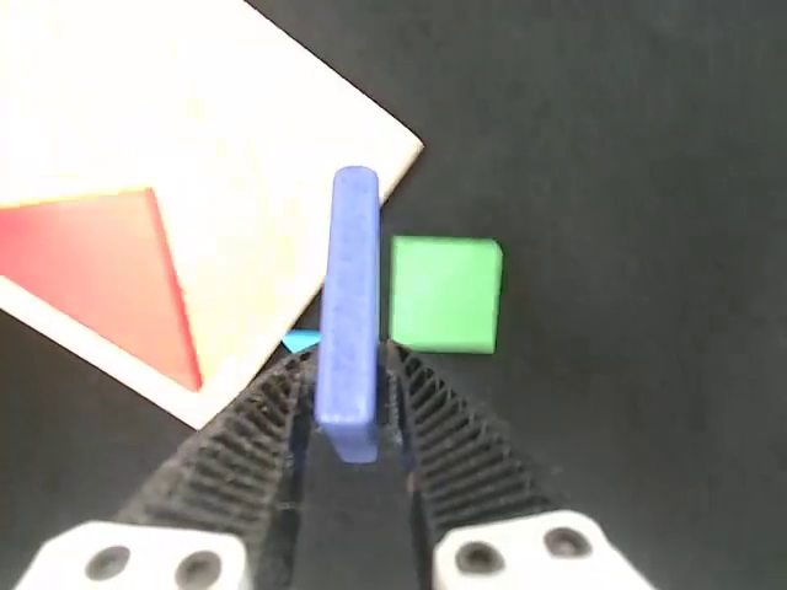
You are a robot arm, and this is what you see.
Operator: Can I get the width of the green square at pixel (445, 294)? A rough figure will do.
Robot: Roughly 39 millimeters.
